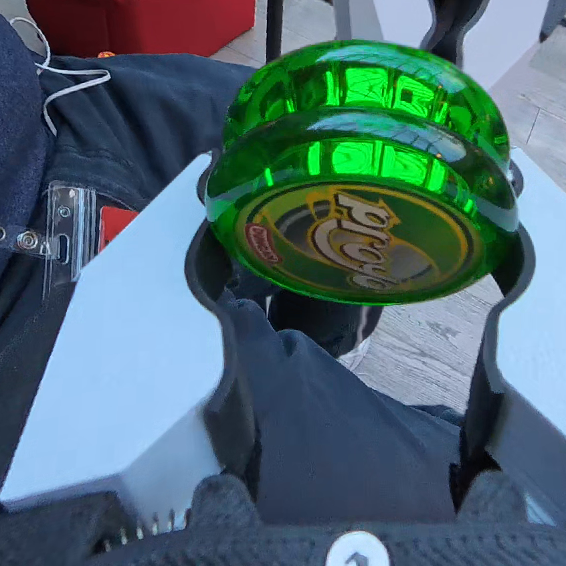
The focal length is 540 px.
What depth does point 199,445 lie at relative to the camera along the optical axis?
7.6 centimetres

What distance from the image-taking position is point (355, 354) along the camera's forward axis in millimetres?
972

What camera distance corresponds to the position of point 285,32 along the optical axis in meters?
1.38

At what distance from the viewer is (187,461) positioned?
0.07 metres

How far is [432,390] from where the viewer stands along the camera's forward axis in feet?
3.24

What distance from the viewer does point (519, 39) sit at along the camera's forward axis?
12.6cm

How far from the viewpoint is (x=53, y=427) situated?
0.08 m
